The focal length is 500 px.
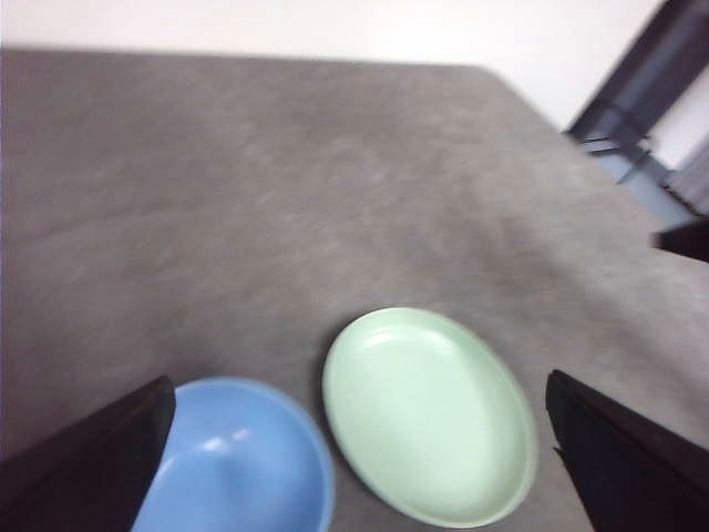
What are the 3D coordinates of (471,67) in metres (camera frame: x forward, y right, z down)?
(1.100, 0.236, -0.435)

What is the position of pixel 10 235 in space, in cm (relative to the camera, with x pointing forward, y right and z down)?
(41.9, -29.3, -2.6)

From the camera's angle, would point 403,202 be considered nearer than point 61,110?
No

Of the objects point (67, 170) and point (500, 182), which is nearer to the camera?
point (67, 170)

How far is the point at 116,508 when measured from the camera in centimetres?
9.9

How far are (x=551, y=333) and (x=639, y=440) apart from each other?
0.555 m

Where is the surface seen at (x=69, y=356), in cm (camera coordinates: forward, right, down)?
(37.6, -21.8, 6.7)

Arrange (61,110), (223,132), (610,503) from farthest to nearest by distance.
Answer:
(223,132)
(61,110)
(610,503)

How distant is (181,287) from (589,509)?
1.334ft

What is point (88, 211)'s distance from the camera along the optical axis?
46.4 cm

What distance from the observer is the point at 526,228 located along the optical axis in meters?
0.745

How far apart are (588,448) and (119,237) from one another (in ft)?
1.479

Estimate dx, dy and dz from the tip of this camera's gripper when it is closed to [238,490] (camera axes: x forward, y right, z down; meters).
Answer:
(0.234, -0.089, 0.129)

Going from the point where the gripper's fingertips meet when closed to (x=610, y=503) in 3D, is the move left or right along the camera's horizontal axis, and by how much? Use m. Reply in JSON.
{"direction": "right", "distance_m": 0.046}

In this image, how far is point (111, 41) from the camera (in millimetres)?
629

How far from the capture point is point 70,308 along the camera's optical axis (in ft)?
1.310

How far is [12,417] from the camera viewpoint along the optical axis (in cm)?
33.6

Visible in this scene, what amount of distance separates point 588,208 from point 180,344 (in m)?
0.718

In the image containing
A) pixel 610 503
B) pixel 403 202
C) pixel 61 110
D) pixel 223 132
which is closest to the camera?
pixel 610 503

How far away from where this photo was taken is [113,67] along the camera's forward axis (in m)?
0.615

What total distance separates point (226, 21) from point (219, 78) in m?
0.081

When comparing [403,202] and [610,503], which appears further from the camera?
[403,202]

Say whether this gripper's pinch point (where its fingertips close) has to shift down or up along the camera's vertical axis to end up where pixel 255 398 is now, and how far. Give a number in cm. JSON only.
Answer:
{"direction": "down", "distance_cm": 6.7}

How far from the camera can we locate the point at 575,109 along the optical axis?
5.181 feet

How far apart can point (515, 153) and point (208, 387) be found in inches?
28.45

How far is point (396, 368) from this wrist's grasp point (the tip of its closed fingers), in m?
0.363

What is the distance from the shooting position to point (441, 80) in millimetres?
986
